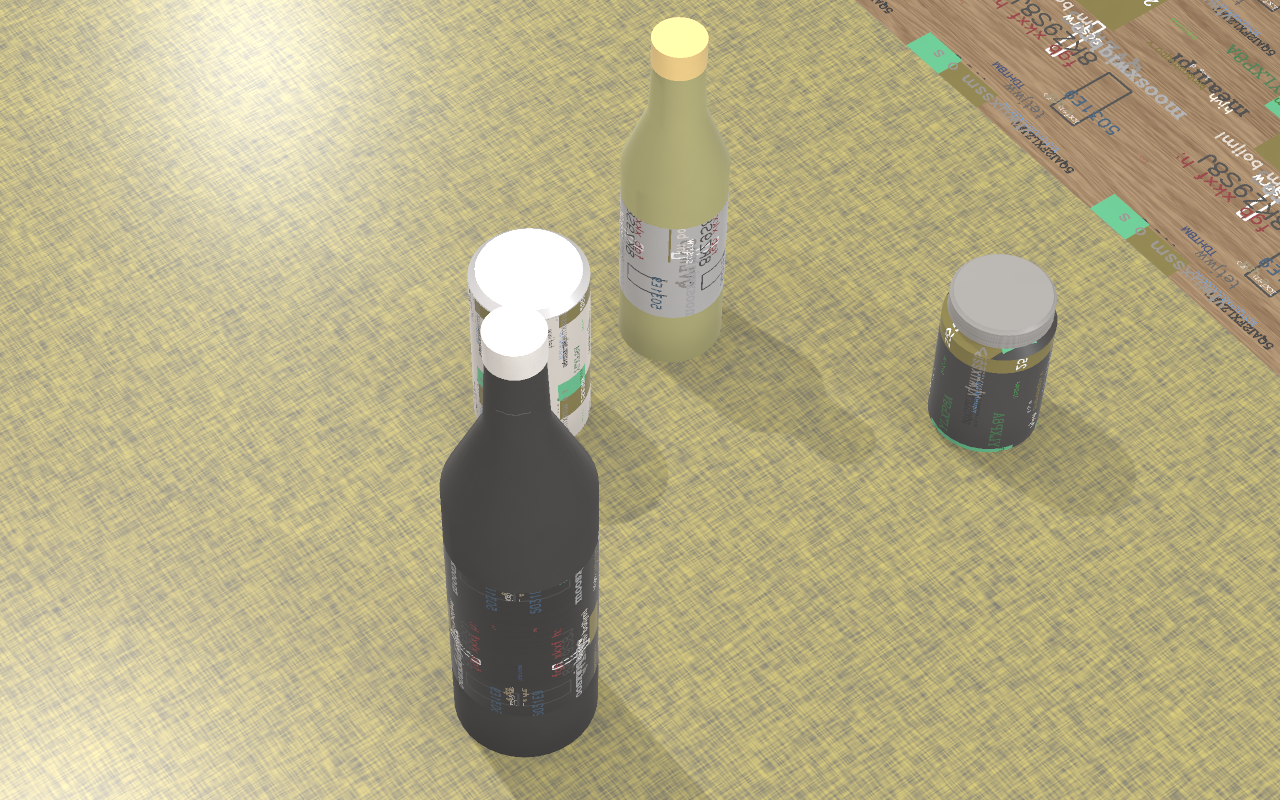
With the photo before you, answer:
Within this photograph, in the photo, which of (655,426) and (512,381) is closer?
(512,381)

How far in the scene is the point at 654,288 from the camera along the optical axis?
159.1cm

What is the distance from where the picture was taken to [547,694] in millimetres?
1431

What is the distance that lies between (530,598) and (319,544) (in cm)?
23.2

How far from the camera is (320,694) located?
1497 millimetres

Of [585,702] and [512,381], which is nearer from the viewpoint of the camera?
[512,381]

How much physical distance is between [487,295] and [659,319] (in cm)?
13.8

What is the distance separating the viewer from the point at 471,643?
1407 mm

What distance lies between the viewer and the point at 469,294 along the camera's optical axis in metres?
1.52

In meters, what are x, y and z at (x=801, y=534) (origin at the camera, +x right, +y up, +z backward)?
(0.089, -0.074, -1.565)

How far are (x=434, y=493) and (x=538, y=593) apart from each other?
9.19 inches

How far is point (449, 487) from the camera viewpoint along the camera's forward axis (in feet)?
4.39

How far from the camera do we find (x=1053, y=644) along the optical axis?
1.52 metres

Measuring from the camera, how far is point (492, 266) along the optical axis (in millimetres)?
1522

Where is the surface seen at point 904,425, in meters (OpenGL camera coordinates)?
(0.150, -0.014, -1.613)

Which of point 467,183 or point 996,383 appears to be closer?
point 996,383

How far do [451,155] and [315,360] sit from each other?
0.18 meters
